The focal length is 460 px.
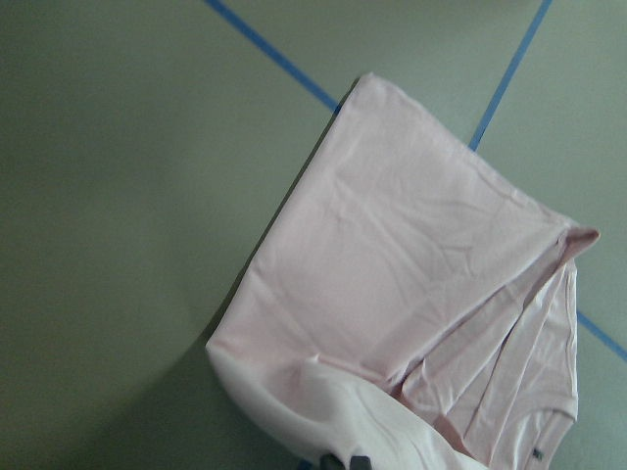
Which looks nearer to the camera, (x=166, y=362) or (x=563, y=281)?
(x=166, y=362)

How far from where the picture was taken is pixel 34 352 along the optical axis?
297 millimetres

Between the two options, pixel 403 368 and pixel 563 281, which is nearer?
pixel 403 368

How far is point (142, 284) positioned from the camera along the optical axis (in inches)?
12.94

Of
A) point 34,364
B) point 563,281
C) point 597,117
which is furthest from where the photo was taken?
point 597,117

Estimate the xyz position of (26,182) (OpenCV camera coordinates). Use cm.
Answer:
(-19.7, -3.8, 31.2)

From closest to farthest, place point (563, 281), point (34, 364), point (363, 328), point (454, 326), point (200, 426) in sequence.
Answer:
point (34, 364) → point (200, 426) → point (363, 328) → point (454, 326) → point (563, 281)

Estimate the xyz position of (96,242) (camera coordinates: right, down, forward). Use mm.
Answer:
(-154, 3, 322)

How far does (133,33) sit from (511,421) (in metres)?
0.461

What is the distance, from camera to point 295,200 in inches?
14.76

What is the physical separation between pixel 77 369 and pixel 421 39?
427mm

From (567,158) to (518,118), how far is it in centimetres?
7.7

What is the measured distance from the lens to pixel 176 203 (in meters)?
0.347

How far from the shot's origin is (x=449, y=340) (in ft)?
1.333

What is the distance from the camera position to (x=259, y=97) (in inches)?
15.18

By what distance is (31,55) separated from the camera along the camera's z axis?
32.8 centimetres

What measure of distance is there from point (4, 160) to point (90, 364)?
0.152m

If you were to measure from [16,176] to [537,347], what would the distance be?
1.530ft

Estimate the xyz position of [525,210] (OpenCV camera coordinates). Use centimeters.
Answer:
(21.6, -2.8, 46.4)

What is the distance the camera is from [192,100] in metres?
0.362

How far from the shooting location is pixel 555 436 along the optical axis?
17.20 inches

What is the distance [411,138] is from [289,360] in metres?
0.231

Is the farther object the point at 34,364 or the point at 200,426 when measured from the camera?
the point at 200,426
